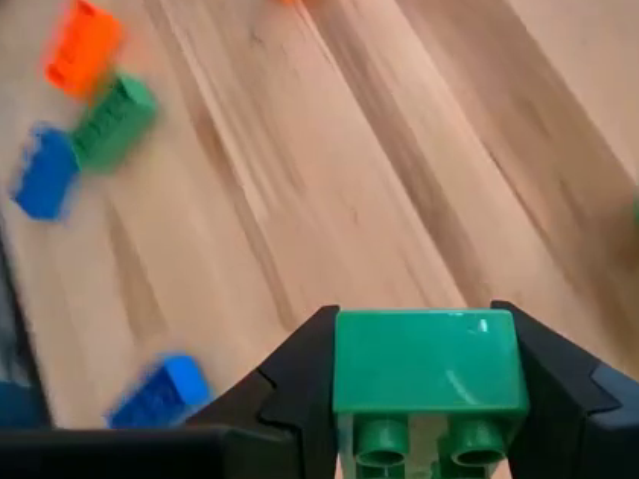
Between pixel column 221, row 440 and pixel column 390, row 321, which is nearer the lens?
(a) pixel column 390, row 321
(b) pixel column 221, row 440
(b)

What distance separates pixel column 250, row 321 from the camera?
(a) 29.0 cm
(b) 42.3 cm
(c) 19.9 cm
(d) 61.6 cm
(a)

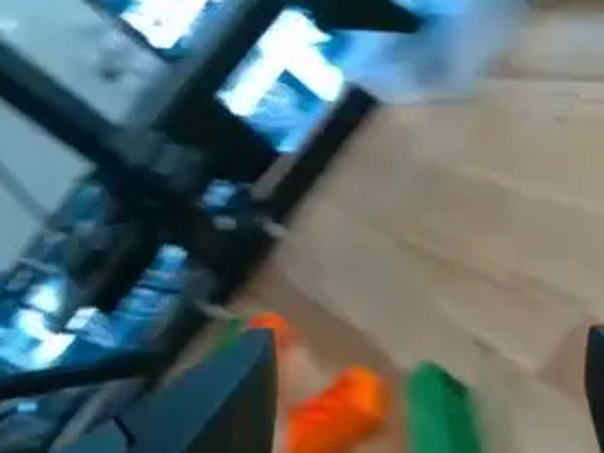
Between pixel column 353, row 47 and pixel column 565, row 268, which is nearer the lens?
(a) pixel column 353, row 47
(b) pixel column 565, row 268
(b)

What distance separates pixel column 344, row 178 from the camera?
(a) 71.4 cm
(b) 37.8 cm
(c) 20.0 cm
(a)

